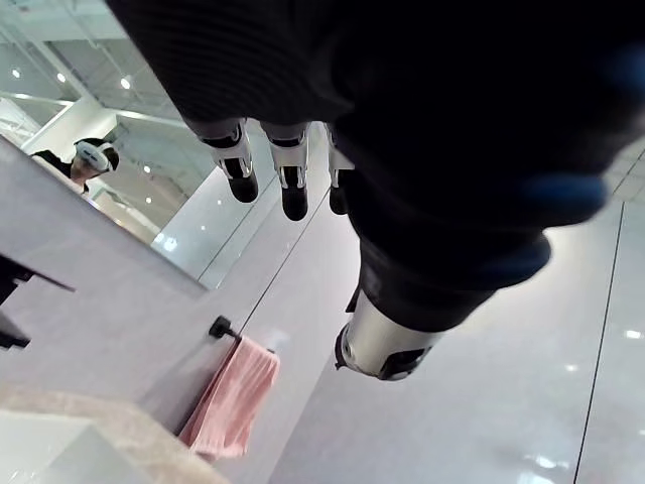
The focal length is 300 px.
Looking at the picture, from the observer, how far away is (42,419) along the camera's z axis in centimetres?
40.2

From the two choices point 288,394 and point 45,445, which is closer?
point 45,445

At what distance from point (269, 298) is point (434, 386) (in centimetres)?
68.7

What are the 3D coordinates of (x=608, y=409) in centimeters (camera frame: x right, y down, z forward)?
(90.6, 51.5, 98.7)

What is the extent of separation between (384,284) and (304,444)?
1.265 m

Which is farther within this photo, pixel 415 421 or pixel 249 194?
pixel 415 421

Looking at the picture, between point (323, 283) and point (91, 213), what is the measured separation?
858 millimetres

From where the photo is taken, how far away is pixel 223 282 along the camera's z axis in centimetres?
80.4

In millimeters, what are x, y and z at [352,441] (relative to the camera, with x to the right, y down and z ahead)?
(79, 684, 1106)

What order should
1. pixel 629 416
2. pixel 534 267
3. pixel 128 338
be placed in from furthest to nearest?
pixel 629 416
pixel 128 338
pixel 534 267

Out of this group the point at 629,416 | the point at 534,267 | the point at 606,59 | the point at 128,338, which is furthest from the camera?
the point at 629,416

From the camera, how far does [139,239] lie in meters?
0.586

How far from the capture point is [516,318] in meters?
1.194

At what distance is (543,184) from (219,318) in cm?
86.0

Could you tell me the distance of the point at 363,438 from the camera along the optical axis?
1.102 metres

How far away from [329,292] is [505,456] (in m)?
0.811

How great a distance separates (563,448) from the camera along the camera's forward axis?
964mm

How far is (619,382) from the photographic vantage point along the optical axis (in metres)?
1.022

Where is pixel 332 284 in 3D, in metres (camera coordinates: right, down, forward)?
(0.007, 0.142, 1.308)

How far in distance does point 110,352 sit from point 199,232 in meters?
0.296

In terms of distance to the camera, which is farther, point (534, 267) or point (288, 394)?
point (288, 394)

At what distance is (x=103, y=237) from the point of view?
526 mm

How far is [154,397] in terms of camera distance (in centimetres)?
70.1
